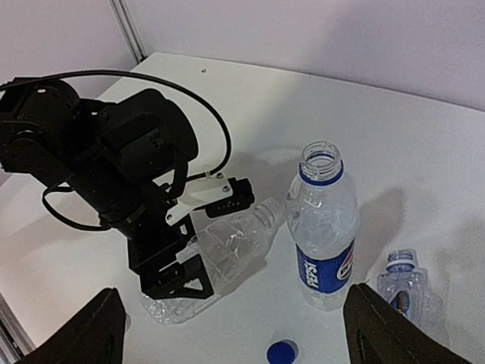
For horizontal centring in the image, the bottle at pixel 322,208 has to move to the left.
The correct sideways move for the gripper to avoid the blue cap at pixel 280,355 is to the left.
The blue cap at pixel 280,355 is the target; the vertical direction the bottle needs to travel in the image is down.
